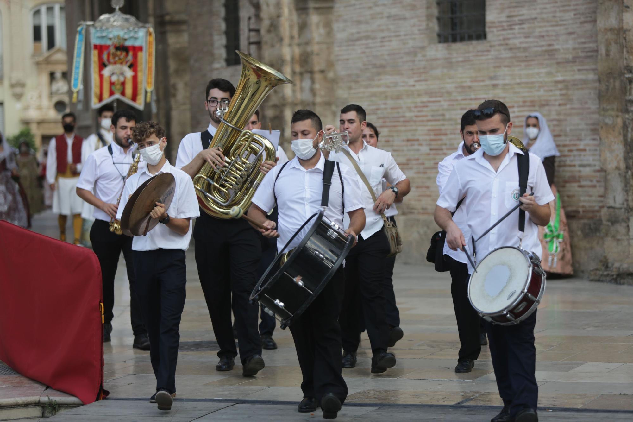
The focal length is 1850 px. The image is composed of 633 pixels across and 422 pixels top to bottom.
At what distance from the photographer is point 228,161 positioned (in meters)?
13.5

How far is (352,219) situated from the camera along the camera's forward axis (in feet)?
39.1

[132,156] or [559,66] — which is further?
[559,66]

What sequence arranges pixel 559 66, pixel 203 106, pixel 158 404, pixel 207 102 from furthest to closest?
pixel 203 106, pixel 559 66, pixel 207 102, pixel 158 404

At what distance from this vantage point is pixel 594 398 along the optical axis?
1165 cm

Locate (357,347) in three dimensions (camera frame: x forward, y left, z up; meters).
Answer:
(14.55, -0.32, -1.07)

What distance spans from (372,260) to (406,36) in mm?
13506

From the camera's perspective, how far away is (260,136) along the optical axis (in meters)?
13.8

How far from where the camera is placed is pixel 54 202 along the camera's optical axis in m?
31.2

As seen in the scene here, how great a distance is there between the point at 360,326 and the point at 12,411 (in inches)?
155

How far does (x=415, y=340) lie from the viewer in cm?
1631

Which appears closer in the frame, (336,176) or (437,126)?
(336,176)

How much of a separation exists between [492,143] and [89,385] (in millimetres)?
3450

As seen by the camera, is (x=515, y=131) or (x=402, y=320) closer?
(x=402, y=320)

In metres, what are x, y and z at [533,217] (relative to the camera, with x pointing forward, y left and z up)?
(10.75, -1.26, -0.04)

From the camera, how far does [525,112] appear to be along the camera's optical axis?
24736 millimetres

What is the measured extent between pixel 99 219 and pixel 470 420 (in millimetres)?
6554

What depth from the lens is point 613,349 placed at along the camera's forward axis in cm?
1481

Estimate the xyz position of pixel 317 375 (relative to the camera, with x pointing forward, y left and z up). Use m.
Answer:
(11.14, -0.01, -0.99)

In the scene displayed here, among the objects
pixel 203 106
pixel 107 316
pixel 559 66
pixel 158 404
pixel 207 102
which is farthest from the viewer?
pixel 203 106

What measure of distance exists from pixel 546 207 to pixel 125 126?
268 inches

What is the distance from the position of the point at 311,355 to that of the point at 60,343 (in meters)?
2.17

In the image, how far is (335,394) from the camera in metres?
11.0
